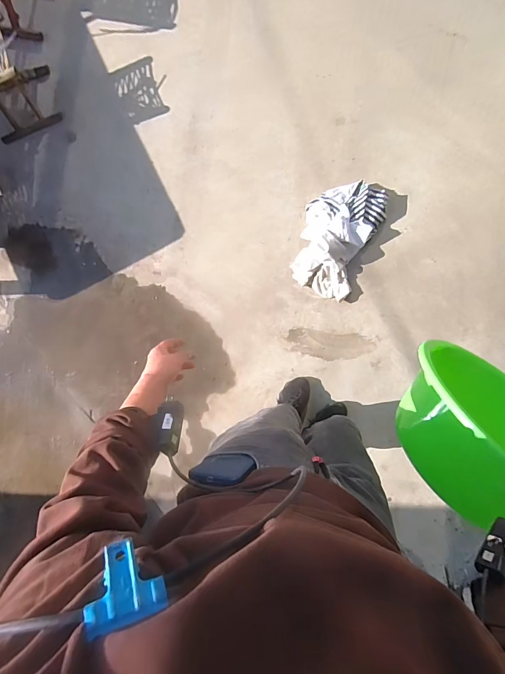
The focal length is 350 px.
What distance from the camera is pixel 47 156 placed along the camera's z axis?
1376 millimetres

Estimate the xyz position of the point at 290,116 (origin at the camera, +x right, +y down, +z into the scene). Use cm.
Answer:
(14.1, -81.4, 129.4)

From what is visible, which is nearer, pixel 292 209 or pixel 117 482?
pixel 117 482

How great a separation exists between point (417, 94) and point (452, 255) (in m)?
0.59

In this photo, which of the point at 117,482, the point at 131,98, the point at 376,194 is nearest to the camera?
the point at 117,482

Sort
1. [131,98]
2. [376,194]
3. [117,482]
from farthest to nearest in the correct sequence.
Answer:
[131,98] → [376,194] → [117,482]

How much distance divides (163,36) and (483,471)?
1.70 meters

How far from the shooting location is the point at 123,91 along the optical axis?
4.447 feet

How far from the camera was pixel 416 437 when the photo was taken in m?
0.68

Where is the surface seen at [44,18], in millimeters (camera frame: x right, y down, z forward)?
(-816, -1247, 1375)

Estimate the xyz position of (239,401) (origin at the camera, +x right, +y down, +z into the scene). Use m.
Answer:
(-0.049, 0.238, 1.298)

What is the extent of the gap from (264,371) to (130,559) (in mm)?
1120

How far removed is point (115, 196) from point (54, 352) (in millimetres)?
647

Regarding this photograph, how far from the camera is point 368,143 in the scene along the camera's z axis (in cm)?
125.7

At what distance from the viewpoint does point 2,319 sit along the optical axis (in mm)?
1381

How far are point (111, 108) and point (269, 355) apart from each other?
3.734 ft

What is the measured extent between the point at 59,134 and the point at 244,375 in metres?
1.19

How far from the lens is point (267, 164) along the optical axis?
131.7cm

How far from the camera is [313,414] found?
49.31 inches

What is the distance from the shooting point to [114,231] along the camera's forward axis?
134.4cm

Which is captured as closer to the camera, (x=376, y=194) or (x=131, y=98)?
(x=376, y=194)

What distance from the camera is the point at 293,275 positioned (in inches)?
50.43
